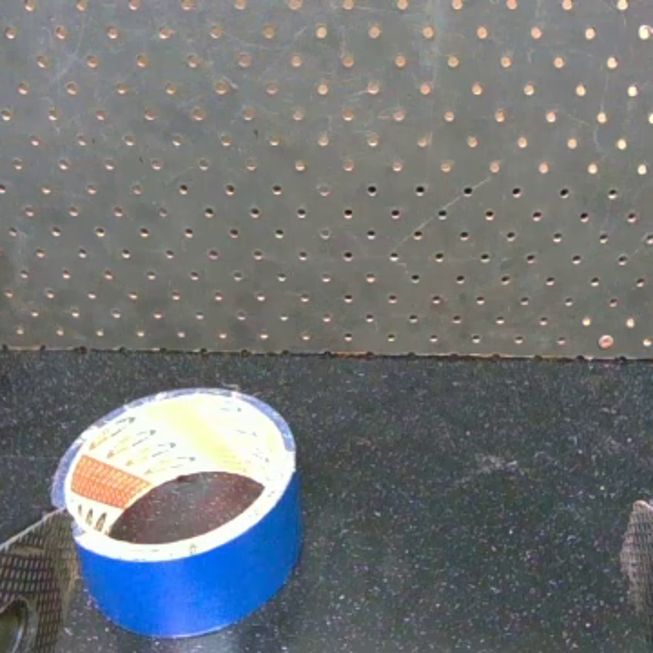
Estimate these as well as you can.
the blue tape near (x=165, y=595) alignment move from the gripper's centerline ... 0.07 m to the left, 0.11 m down
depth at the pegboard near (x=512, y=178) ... 0.31 m
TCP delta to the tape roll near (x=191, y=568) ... 0.06 m to the left, 0.09 m down, 0.07 m forward
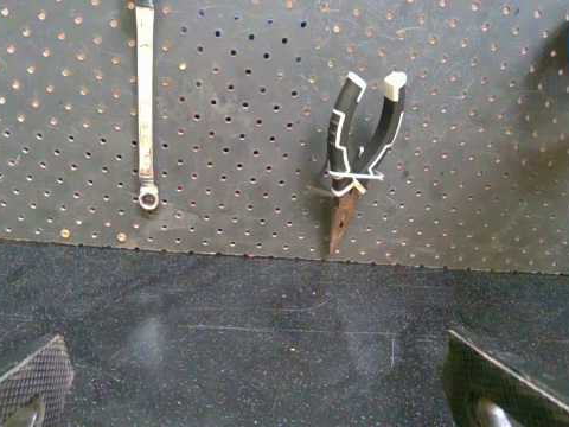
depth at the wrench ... 0.33 m
